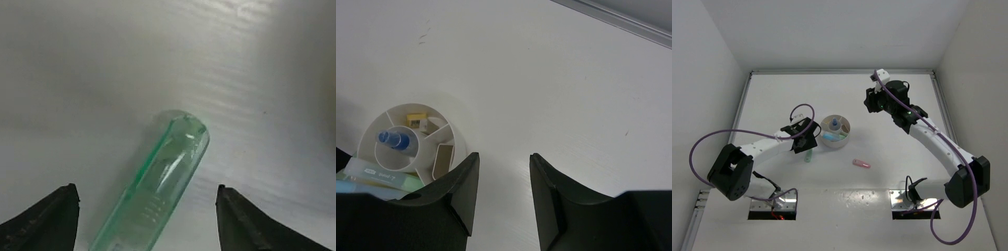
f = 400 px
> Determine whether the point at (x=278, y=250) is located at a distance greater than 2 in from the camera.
Yes.
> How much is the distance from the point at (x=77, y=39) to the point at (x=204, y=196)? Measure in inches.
Looks like 3.6 in.
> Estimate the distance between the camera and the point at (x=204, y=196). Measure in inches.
Roughly 7.4 in from the viewpoint.
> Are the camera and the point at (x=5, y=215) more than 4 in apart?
Yes.
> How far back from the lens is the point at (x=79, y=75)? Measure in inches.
Around 6.5 in.
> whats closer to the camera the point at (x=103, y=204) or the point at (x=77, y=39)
Should be the point at (x=77, y=39).
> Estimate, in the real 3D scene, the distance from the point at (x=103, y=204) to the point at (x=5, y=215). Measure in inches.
I'd say 1.8 in.
